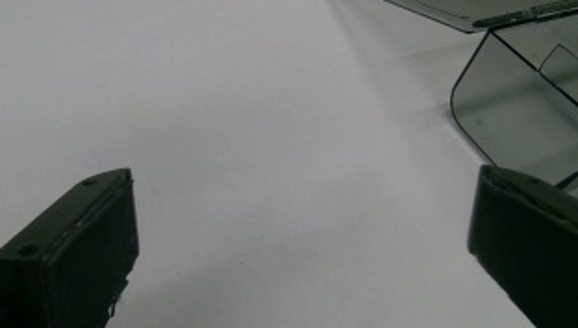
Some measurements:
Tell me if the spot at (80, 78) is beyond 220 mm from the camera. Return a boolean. False
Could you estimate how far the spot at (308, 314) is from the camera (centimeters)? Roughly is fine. 13 cm
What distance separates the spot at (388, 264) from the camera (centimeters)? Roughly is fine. 14 cm
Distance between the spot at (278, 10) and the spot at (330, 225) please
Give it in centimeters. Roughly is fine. 13 cm
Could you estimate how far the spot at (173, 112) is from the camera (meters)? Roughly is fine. 0.17 m
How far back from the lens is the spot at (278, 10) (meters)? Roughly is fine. 0.22 m
